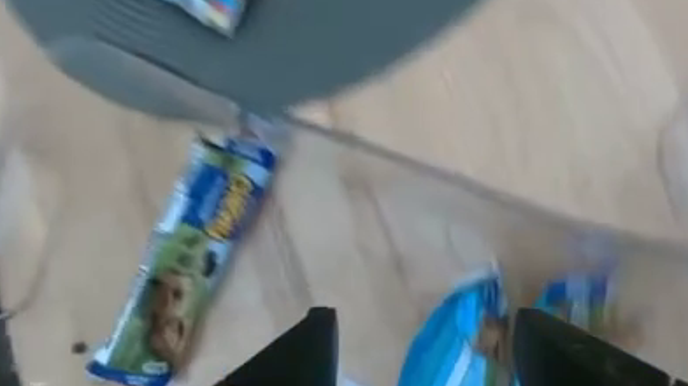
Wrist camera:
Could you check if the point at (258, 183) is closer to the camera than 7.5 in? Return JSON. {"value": false}
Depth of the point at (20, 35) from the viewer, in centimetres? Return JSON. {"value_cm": 34.8}
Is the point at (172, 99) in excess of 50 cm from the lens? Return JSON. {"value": false}
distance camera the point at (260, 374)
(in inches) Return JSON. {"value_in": 2.9}
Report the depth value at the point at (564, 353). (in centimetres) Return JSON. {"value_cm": 8.1}
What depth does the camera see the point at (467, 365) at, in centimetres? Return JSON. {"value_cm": 19.1}
